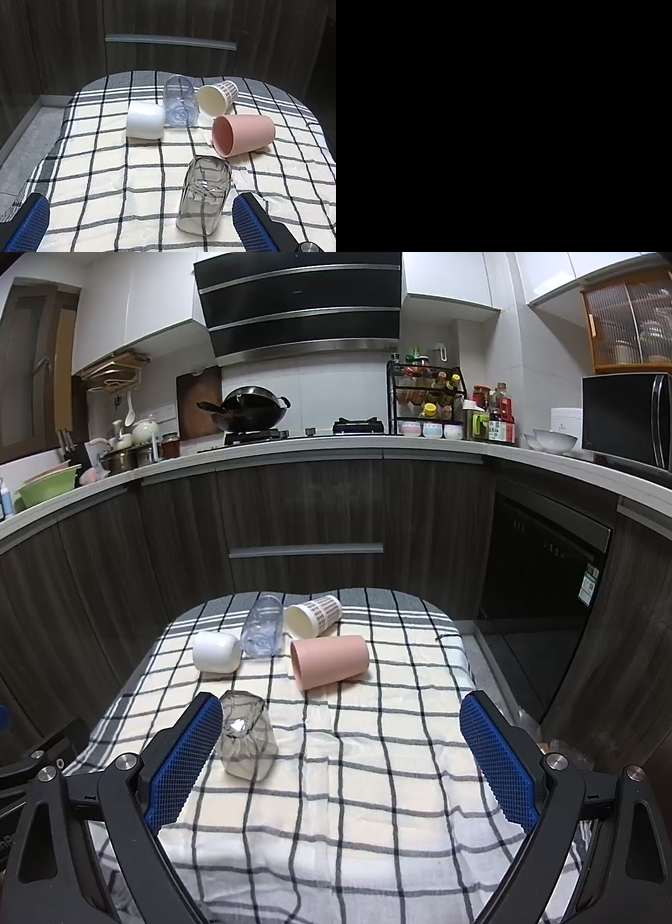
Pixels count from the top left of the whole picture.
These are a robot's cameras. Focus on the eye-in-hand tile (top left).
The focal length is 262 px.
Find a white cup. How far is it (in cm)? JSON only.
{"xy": [144, 119], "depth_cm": 44.4}
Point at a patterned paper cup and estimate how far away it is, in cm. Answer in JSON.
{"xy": [217, 97], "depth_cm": 50.5}
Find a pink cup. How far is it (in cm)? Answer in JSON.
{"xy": [243, 134], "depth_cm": 41.0}
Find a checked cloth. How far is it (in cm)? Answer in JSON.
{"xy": [126, 245], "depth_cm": 31.2}
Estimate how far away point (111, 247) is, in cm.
31.0
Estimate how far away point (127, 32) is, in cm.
107.9
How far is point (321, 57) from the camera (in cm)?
92.8
